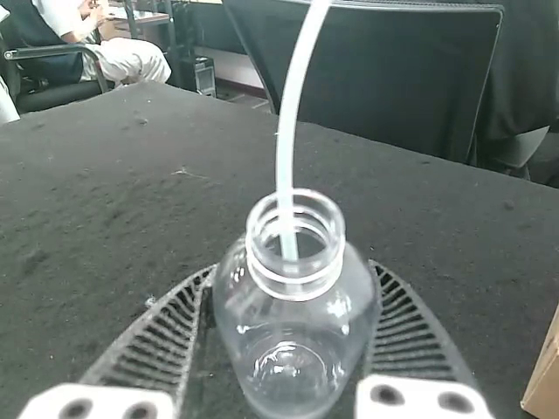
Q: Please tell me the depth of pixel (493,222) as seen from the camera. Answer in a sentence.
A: The range from the camera to pixel (493,222) is 36.7 cm.
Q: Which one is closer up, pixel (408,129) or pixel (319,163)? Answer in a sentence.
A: Looking at pixel (408,129) and pixel (319,163), the camera sits closer to pixel (319,163).
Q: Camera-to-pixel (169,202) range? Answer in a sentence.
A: The distance from the camera to pixel (169,202) is 41.5 cm.
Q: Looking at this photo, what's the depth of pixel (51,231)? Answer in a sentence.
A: Measured from the camera, pixel (51,231) is 37.6 cm away.
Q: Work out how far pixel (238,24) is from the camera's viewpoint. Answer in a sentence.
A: The range from the camera to pixel (238,24) is 76.4 cm.
